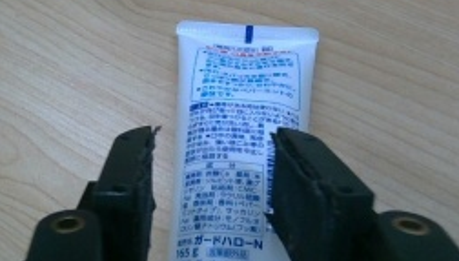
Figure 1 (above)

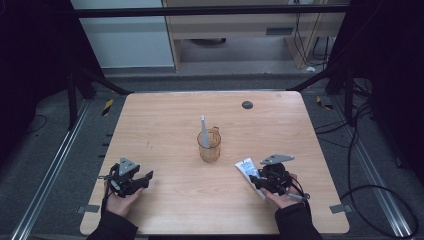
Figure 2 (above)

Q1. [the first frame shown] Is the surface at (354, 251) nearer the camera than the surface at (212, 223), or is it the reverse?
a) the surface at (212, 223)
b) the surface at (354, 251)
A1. b

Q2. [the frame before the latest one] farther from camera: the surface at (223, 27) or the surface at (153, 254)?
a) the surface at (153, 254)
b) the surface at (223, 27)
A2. b

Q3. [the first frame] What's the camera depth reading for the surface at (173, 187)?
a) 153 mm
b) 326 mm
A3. a

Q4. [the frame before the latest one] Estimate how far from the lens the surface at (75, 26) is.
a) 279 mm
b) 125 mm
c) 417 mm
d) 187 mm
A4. d

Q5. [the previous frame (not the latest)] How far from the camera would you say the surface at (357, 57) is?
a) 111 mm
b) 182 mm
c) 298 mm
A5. b

